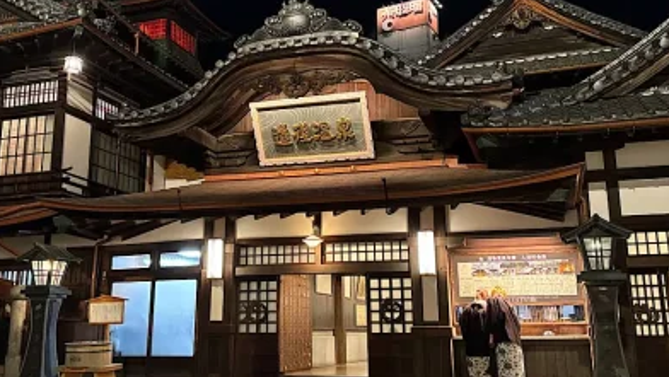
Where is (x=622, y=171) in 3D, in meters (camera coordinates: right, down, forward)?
(5.32, -0.33, 13.19)

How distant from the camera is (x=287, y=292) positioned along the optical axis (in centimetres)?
2111

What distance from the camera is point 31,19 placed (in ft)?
65.3

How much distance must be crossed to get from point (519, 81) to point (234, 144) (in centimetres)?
670

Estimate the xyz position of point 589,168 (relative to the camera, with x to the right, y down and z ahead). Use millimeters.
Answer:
(4804, -400, 13383)

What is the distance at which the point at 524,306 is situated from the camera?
13678 millimetres

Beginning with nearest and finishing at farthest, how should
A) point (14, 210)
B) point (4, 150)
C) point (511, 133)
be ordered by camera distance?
point (511, 133) → point (14, 210) → point (4, 150)

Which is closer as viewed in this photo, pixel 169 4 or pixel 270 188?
pixel 270 188

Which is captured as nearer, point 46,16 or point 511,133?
point 511,133

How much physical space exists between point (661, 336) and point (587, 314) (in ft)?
4.03

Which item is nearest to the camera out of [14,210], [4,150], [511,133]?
[511,133]

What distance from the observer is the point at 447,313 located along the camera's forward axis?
13860 mm

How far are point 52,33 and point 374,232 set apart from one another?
34.9 ft

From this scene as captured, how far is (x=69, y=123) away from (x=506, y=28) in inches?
502

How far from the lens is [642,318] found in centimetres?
1261

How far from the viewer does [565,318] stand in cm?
1344

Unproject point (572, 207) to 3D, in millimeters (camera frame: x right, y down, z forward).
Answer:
(4508, 343, 13486)

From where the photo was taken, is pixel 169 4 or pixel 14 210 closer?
pixel 14 210

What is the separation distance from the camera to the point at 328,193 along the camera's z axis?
1319 cm

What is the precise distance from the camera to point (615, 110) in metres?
12.9

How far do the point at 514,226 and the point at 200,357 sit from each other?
23.8 feet

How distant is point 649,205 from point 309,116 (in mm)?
6987

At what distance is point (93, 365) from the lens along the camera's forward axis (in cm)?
1273
